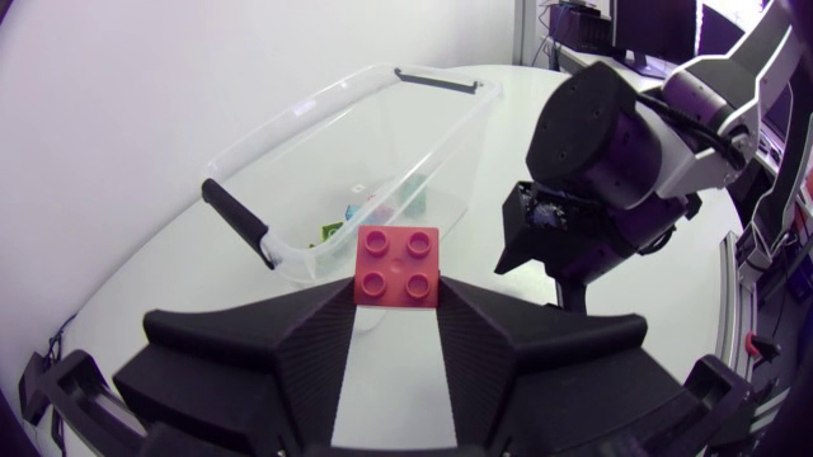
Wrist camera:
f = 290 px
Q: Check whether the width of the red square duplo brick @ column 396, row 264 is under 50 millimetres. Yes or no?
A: yes
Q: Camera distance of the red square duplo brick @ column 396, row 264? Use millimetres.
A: 104 millimetres
